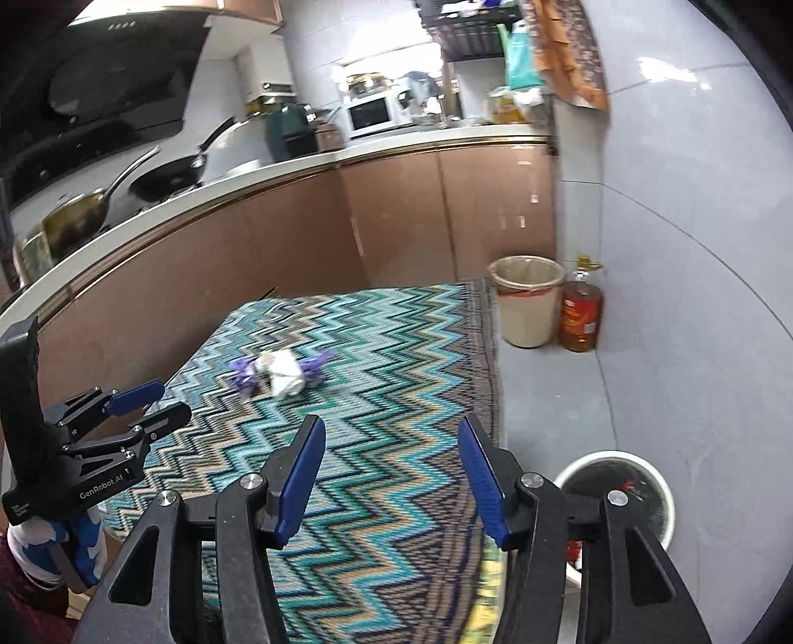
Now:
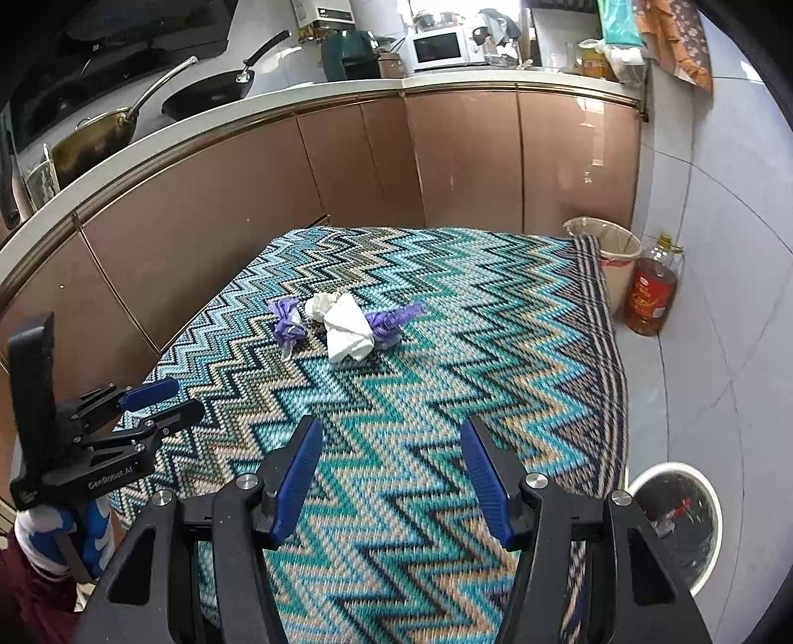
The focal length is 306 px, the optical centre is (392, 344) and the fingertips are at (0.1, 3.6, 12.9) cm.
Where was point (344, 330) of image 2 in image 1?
[283, 375]
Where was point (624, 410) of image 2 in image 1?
[496, 404]
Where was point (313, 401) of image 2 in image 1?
[266, 427]
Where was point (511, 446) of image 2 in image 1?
[402, 440]
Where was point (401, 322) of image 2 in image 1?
[325, 366]
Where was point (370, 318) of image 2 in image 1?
[302, 365]
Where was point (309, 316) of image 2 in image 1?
[260, 370]
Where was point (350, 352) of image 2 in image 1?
[288, 390]
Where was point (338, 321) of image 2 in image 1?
[279, 370]
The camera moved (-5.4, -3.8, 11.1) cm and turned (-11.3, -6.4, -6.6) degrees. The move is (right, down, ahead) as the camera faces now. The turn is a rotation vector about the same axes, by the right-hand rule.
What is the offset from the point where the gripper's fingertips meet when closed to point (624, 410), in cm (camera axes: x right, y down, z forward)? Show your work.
Match in image 1: (496, 404)
Lens distortion: too large to triangulate
Depth ≈ 20.2 cm
Right of the camera ≈ 19.9 cm
Down from the camera ≈ 5.7 cm
Offset = (right, down, depth) - fingertips = (19.9, 5.7, 20.2) - (0.1, 3.6, 12.9) = (19.8, 2.1, 7.3) cm
If I closed now, would that point be between the fingertips? no
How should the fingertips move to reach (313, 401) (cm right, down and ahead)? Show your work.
Match in image 1: (266, 427)
Lens distortion: too large to triangulate
Depth ≈ 27.8 cm
Right of the camera ≈ -7.4 cm
Down from the camera ≈ 5.4 cm
Offset = (right, down, depth) - fingertips = (-7.4, 5.4, 27.8) - (0.1, 3.6, 12.9) = (-7.5, 1.8, 14.9) cm
If I closed now, would that point be between the fingertips? no
